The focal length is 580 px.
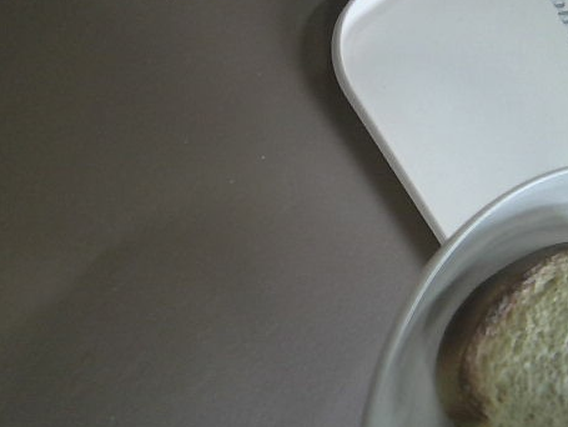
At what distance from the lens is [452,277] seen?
0.180 metres

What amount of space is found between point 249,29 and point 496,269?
0.147 metres

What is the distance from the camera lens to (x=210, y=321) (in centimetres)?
24.0

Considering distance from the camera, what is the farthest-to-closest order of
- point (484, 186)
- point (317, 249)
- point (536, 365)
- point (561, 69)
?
point (561, 69) → point (484, 186) → point (317, 249) → point (536, 365)

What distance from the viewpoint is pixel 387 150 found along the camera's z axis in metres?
0.270

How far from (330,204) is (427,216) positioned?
0.050 metres

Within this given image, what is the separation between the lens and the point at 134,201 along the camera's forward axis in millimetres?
230

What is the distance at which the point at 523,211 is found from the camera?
18.5 centimetres

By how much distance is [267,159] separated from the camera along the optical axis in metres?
0.255

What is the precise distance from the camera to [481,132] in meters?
0.309

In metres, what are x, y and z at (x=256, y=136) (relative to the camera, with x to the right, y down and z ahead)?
(-0.012, -0.034, 0.254)

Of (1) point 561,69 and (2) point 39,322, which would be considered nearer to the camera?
(2) point 39,322

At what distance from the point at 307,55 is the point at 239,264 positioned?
10.1 centimetres

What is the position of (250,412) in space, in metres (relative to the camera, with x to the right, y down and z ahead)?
(-0.014, 0.082, 0.246)

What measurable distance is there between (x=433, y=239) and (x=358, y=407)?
0.090 m

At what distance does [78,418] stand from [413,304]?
12.9 cm

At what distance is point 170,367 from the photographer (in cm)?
23.3

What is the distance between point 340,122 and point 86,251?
0.412ft

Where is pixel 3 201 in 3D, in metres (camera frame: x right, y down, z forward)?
(-0.099, -0.004, 0.210)

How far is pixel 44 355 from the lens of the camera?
21.3 centimetres

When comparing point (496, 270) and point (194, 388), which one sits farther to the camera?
point (194, 388)

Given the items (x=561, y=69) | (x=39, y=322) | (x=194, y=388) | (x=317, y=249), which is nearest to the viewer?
(x=39, y=322)

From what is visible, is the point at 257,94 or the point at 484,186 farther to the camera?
the point at 484,186
